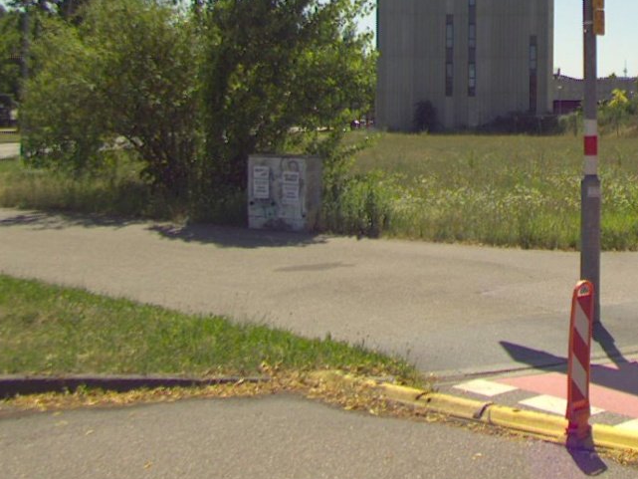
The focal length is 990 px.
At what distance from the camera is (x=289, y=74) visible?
15.3 m

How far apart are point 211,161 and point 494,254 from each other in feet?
19.7

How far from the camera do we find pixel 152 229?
14163 mm

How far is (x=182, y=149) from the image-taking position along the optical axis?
18312 mm

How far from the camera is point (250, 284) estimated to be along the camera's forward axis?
968 centimetres

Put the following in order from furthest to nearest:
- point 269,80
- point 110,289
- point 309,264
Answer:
1. point 269,80
2. point 309,264
3. point 110,289

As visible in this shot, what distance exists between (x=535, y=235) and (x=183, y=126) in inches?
326

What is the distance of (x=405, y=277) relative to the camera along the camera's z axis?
9.82 m

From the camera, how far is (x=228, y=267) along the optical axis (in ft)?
35.1

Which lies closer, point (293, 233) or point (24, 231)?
point (293, 233)

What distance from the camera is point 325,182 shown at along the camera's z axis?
15.2 metres

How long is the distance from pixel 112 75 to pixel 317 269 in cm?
808

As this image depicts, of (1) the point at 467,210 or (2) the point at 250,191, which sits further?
(2) the point at 250,191

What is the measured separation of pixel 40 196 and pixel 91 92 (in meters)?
1.88

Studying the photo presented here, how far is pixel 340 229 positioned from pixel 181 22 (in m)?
5.60

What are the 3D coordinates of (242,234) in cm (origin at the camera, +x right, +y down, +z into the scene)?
(-96, -8, 1329)

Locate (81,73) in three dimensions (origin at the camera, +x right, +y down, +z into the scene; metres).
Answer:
(-3.72, -2.56, 16.32)

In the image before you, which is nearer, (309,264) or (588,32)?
(588,32)

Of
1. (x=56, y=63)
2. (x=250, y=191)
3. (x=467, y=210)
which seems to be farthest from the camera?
(x=56, y=63)

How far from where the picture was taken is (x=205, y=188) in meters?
15.8

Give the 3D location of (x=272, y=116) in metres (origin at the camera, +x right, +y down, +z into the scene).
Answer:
(-0.76, -1.96, 16.57)

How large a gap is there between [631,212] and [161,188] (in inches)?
363

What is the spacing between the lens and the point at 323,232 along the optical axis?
13070 millimetres
